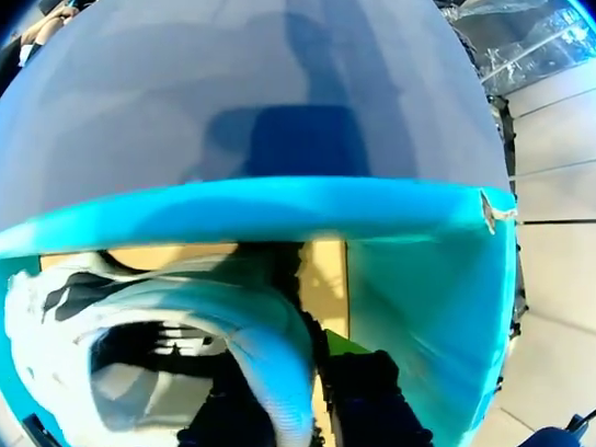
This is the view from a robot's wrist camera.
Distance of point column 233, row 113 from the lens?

177 mm

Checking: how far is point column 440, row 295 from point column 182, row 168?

192 mm

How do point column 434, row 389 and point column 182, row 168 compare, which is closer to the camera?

Point column 434, row 389

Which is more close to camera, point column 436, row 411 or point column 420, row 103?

Point column 436, row 411

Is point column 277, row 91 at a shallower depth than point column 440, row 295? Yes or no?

No

